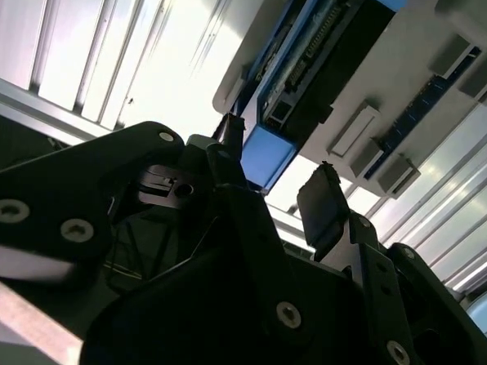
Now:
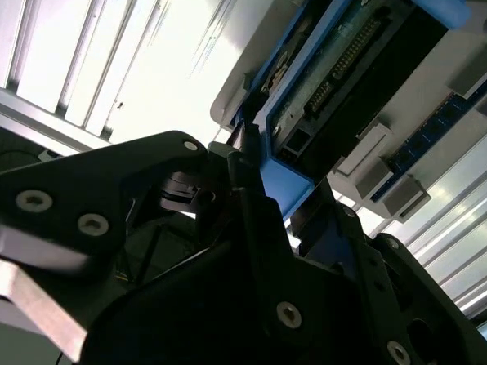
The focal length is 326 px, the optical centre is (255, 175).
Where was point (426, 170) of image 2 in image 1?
[415, 148]
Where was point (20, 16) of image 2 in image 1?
[40, 25]
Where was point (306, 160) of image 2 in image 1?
[289, 127]
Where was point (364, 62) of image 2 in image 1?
[330, 42]
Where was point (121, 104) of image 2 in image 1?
[131, 99]
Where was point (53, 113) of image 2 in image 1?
[71, 111]
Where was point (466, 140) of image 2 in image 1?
[451, 119]
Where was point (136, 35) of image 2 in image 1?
[142, 36]
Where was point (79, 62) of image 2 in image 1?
[93, 63]
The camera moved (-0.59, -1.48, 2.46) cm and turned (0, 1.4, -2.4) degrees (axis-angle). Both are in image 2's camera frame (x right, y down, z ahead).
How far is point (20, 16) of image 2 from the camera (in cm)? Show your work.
Match in image 1: (40, 25)
Lens distortion: small
Corrected for the turn = (40, 25) rotated by (0, -1.4, 2.4) degrees = (35, 13)
Shift in x = 35 − 20 = 15 px
Pixels from centre = 35 − 255 = -220 px
Depth = (focal length × move right − pixels from centre × move ahead) / shift = (326 × (-0.59) − (-220) × 2.46) / 15 = (-192.34 − (-541.2)) / 15 = 348.86 / 15 = 23.3 cm
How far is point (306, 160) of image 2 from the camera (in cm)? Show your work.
Match in image 1: (289, 127)
Lens distortion: small
Corrected for the turn = (289, 127) rotated by (0, -1.4, 2.4) degrees = (283, 128)
Shift in y = 128 − 160 = -32 px
Pixels from centre = 128 − 175 = -47 px
Depth = (focal length × move down − pixels from centre × move ahead) / shift = (326 × (-1.48) − (-47) × 2.46) / (-32) = (-482.48 − (-115.62)) / (-32) = -366.86 / (-32) = 11.5 cm
